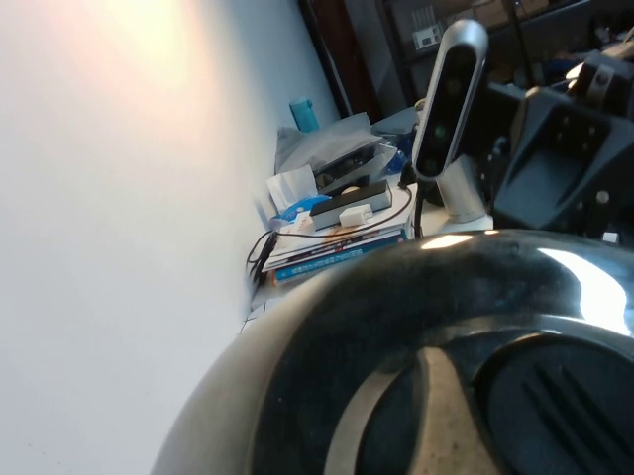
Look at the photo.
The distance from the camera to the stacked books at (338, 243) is 1.31 m.
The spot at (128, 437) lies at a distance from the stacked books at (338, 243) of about 0.67 m.
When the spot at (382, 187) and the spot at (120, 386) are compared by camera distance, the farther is the spot at (382, 187).
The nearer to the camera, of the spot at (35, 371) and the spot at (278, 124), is the spot at (35, 371).
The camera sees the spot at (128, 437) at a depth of 0.75 m.
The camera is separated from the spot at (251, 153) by 1.70 m.
